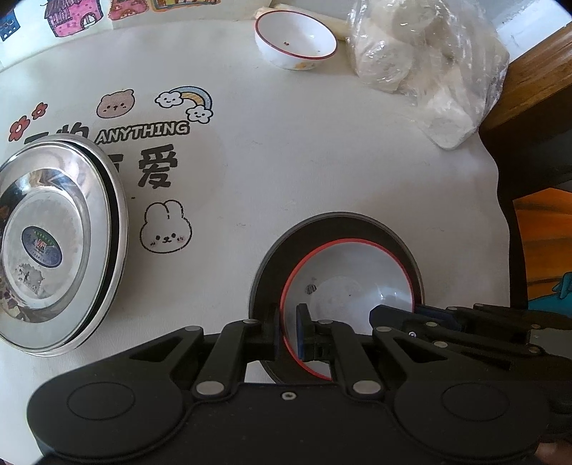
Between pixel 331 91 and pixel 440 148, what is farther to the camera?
pixel 440 148

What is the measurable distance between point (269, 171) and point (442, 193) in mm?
210

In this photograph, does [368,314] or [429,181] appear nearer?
[368,314]

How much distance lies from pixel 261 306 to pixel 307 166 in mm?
140

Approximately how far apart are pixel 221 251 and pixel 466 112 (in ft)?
0.939

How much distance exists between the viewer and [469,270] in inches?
10.93

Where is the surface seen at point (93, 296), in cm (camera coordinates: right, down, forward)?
(-13.1, 3.5, 14.1)

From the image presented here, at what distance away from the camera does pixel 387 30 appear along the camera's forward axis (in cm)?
19.9

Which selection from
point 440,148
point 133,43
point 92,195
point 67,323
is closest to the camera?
point 67,323

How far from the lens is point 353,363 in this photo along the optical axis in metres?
0.072

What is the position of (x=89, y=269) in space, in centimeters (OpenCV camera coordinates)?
(-13.9, 1.8, 14.9)

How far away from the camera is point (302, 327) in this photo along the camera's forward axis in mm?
115

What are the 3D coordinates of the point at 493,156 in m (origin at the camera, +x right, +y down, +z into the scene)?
(0.403, -0.172, 0.391)

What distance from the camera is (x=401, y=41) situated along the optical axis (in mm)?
205

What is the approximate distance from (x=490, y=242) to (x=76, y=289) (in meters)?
0.467

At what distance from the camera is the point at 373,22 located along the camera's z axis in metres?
0.201

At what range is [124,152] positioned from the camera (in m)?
0.189

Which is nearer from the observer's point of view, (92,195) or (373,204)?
(92,195)

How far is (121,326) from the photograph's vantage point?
16.8 cm

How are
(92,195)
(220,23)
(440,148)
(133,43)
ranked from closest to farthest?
(92,195)
(133,43)
(220,23)
(440,148)

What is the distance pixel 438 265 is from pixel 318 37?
29.5cm

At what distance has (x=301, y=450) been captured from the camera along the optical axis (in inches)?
1.60

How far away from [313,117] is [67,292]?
10.61 inches
